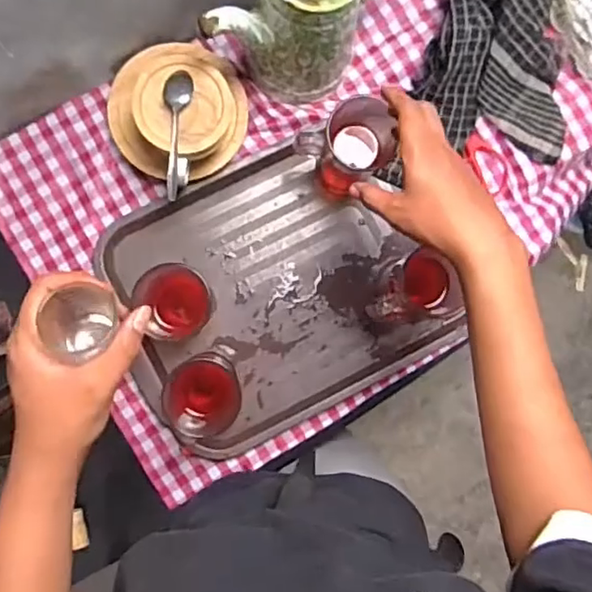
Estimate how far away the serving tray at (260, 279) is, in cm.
71.7
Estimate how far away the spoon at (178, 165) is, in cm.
60.9
